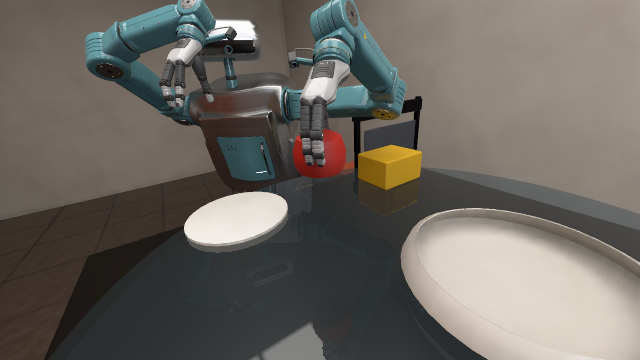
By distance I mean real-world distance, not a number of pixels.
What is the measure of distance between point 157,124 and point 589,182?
3.710m

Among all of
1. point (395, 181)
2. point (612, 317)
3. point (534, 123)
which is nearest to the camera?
point (612, 317)

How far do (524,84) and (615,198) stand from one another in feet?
2.263

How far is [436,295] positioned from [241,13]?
3.640 metres

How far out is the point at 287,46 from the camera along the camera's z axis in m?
3.373

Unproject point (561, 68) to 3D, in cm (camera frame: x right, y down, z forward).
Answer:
(117.6, -54.3, 118.2)

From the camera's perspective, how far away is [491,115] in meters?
1.488

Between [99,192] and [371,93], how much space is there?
3429 millimetres

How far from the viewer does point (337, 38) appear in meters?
0.388

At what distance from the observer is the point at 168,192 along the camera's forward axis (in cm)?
276.4

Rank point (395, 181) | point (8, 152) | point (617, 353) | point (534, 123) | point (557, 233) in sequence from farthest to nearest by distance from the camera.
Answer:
point (8, 152) > point (534, 123) > point (395, 181) > point (557, 233) > point (617, 353)

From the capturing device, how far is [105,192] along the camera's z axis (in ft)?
9.142

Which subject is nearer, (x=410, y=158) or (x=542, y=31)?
(x=410, y=158)

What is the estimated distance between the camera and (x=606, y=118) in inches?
43.43

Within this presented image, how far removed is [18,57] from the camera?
217.6 centimetres

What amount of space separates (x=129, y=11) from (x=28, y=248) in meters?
2.346

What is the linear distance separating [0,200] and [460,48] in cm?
421.8

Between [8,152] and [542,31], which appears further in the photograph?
[8,152]

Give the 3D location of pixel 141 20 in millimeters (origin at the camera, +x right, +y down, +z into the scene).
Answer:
(-434, -388, 591)

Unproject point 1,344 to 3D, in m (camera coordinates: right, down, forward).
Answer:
(-1.526, 0.788, 1.164)

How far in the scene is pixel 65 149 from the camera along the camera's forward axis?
8.230 ft

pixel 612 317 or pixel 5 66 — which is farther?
pixel 5 66

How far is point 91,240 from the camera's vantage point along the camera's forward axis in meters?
1.953
